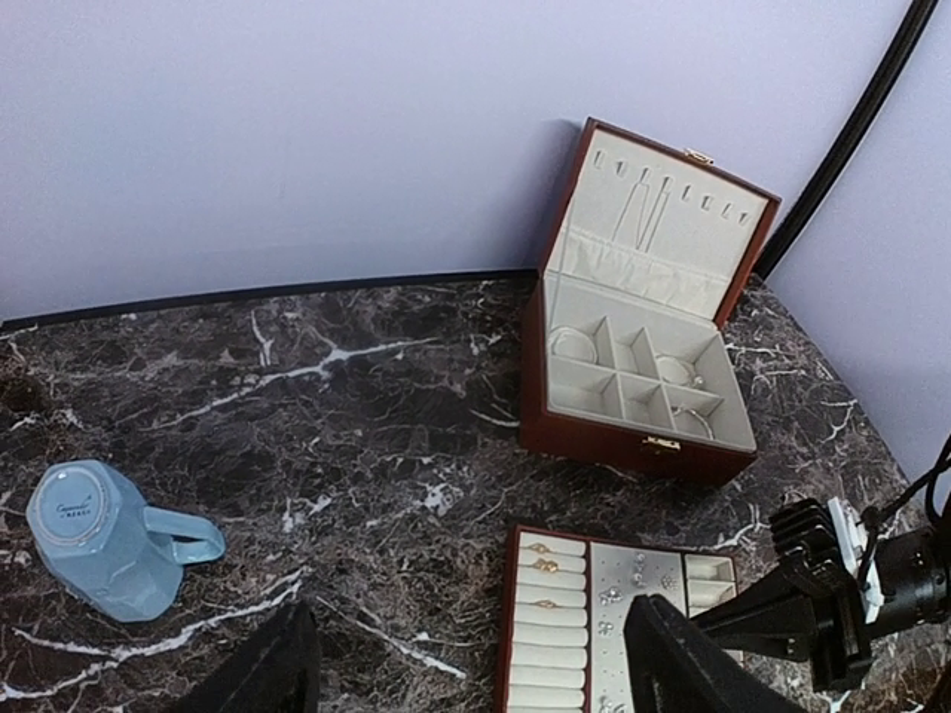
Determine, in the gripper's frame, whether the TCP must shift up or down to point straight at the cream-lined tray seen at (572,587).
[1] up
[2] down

2

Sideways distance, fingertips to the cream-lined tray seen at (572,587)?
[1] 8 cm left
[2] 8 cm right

2

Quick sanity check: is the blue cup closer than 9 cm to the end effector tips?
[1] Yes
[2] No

2

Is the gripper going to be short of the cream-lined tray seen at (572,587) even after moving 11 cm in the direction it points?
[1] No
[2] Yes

2

